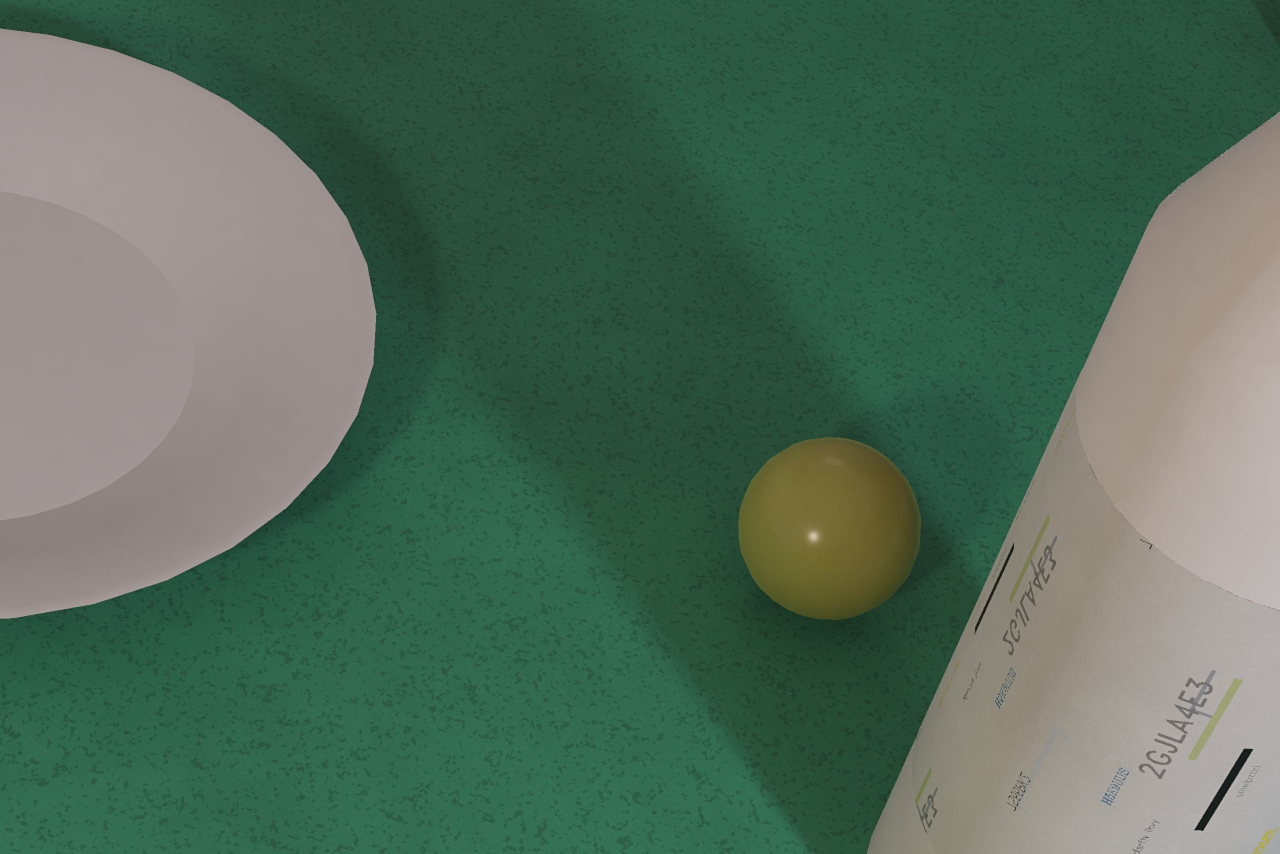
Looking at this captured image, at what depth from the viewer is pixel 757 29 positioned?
29.99 inches

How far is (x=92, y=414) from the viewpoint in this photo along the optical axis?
604mm

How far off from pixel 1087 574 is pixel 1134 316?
0.165 ft

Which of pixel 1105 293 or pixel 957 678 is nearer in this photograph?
pixel 957 678

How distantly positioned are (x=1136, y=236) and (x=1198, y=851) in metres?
0.284

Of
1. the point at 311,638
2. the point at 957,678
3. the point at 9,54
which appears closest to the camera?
the point at 957,678

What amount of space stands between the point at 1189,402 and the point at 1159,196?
0.339m

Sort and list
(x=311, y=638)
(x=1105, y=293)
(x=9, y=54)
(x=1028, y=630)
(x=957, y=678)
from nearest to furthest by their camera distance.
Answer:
(x=1028, y=630)
(x=957, y=678)
(x=311, y=638)
(x=9, y=54)
(x=1105, y=293)

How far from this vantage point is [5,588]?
0.548m

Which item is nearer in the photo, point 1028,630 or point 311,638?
point 1028,630

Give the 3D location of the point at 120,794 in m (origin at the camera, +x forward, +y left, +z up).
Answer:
(0.539, 0.109, -0.077)

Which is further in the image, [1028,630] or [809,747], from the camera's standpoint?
[809,747]

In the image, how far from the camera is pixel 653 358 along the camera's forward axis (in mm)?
659

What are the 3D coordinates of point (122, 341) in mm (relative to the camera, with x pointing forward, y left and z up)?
(622, 126, 21)

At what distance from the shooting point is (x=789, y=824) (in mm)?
567

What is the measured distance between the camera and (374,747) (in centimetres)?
56.0

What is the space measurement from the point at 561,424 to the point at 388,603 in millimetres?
74

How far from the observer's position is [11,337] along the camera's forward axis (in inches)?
24.25

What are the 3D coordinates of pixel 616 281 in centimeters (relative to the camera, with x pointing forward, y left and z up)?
(67.6, 0.6, 3.8)

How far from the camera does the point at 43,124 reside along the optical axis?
657 mm

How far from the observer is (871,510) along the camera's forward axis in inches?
22.87

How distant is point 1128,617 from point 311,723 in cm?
19.7

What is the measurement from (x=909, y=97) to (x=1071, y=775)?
32.0 centimetres
